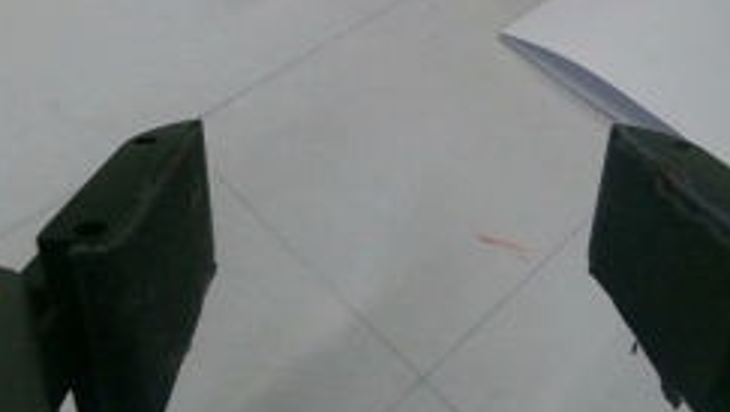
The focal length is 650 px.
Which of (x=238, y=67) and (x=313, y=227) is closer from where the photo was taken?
(x=313, y=227)

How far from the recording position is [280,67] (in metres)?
0.191

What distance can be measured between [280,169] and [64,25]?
8.3cm

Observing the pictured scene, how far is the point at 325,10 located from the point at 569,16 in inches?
3.00

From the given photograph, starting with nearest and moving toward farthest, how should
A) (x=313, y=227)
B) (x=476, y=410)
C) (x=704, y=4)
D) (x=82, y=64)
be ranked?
(x=476, y=410)
(x=313, y=227)
(x=82, y=64)
(x=704, y=4)

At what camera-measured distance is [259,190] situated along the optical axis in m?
0.166

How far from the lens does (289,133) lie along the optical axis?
177 mm

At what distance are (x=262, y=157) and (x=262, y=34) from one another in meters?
0.047

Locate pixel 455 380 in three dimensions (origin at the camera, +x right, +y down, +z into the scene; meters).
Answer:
(0.020, 0.038, 0.142)

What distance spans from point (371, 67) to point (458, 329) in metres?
0.084

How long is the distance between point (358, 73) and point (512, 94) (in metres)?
0.045

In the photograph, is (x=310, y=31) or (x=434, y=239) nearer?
(x=434, y=239)

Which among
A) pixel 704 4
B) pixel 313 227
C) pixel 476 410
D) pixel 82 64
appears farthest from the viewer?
pixel 704 4

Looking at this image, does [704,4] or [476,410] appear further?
[704,4]

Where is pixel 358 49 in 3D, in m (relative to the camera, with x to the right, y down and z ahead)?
(-0.002, -0.047, 0.198)

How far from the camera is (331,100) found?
18.5 centimetres

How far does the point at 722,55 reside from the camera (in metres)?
0.200

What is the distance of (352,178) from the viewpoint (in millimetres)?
171

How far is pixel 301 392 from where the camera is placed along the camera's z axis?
138 millimetres

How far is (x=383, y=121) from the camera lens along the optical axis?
0.183m

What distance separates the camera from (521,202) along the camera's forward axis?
0.560 feet

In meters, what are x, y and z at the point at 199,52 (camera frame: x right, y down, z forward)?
(-0.048, -0.045, 0.192)

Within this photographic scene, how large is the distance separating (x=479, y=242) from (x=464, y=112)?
0.043 m
